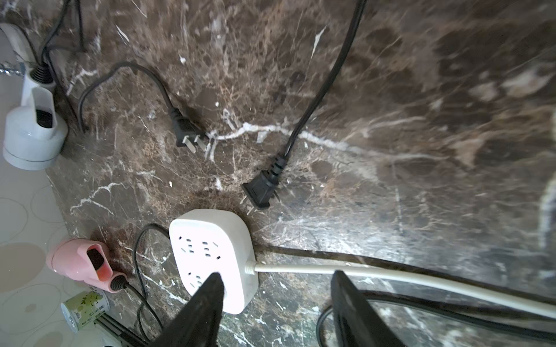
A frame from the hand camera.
Would the square white power strip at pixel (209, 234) survive a crop that discards everything to the right of the gripper? -> yes
Nudging the black plug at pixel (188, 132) sideways with fingers on its left side in the camera's view: away from the gripper or toward the gripper? -> toward the gripper
If only the right half of the picture were blacked out, would the black plug be mostly blacked out too? -> no
Scanning the camera image from right to left, does the square white power strip show up earlier than the gripper? -> no
Scanning the photo from top to bottom, which of the black plug or the square white power strip would you reach last? -> the square white power strip
